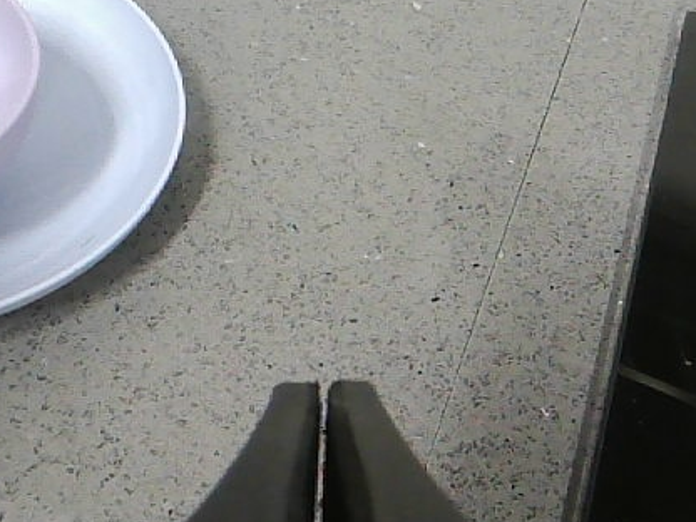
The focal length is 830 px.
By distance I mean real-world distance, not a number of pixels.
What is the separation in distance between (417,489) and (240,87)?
34.5 cm

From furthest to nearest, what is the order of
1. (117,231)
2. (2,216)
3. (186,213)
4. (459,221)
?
(459,221)
(186,213)
(2,216)
(117,231)

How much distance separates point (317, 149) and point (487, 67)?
119mm

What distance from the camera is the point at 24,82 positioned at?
33.0 centimetres

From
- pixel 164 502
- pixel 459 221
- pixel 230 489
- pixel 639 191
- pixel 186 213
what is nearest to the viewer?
pixel 230 489

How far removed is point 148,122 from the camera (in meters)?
0.363

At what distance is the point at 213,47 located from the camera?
16.62 inches

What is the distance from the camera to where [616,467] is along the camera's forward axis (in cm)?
32.1

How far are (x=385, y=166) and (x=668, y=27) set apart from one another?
22.2 cm

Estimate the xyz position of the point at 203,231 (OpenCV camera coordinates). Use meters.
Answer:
(-0.062, -0.013, 0.354)

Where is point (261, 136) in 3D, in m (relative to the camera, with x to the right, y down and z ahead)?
(-0.041, -0.059, 0.392)

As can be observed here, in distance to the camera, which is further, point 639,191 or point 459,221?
point 639,191

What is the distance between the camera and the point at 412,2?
0.472m

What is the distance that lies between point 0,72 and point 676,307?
0.311 metres

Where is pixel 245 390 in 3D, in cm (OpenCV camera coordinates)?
(-3.9, 4.9, 31.6)

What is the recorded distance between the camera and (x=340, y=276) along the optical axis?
1.161 ft

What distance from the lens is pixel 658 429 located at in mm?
333

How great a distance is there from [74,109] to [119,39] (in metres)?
0.042

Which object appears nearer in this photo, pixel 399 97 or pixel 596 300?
pixel 596 300

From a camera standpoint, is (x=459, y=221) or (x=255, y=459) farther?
(x=459, y=221)

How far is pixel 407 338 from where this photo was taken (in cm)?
34.2

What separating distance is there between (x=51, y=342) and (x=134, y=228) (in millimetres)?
53

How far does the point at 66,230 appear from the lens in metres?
0.332
